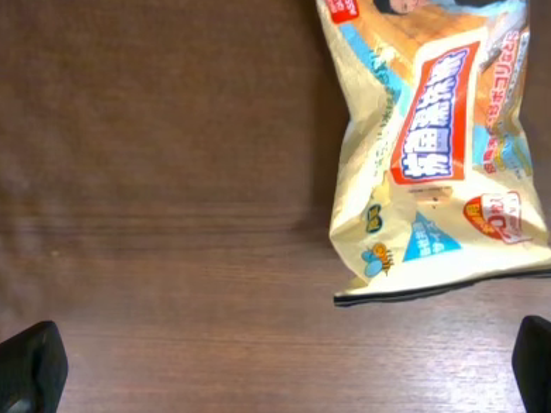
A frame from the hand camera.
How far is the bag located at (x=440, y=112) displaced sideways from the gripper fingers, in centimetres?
It's 8.0 centimetres right.

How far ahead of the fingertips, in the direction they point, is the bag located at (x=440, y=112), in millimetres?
I'd say 169 millimetres.

